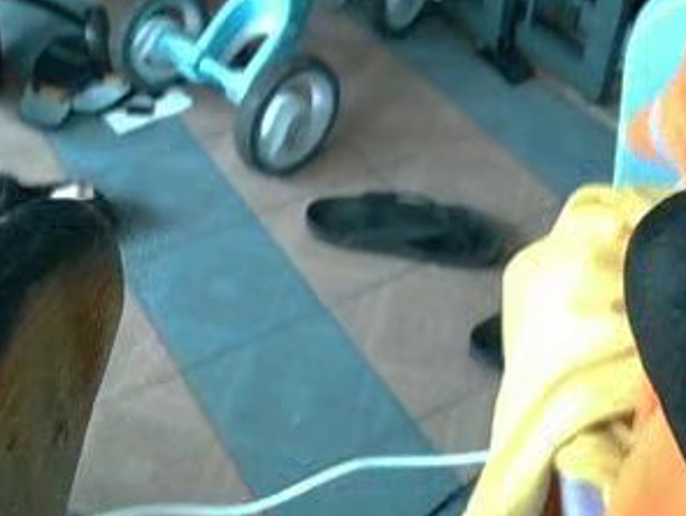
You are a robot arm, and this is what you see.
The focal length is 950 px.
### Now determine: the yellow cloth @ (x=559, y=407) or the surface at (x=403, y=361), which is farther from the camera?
surface at (x=403, y=361)

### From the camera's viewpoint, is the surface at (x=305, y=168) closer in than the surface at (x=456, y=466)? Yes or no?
No

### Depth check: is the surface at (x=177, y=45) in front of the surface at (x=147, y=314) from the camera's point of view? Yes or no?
No

